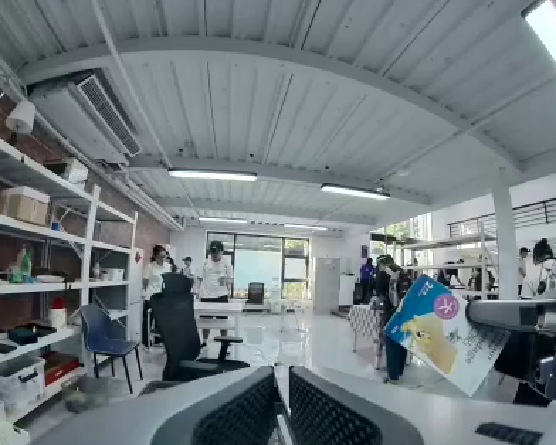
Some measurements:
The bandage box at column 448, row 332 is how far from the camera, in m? ~0.17 m
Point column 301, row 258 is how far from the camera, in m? ~5.35 m
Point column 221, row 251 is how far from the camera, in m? ~2.93 m
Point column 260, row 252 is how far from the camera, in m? ~5.30 m
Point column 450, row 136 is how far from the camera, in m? ~2.11 m
